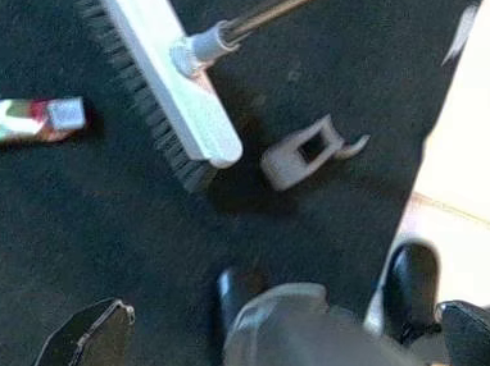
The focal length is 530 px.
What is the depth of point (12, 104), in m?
0.585
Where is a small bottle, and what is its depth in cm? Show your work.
Location: (12, 122)
Edge pixels: (11, 100), (14, 142)
Apparent size = √((14 - 11)² + (142 - 100)²) = 42 px
Real size ≈ 4.7 cm
Distance = focal length · real size / apparent size = 530 · 4.7 / 42 = 59.3 cm
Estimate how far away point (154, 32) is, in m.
0.504
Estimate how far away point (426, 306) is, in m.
0.660
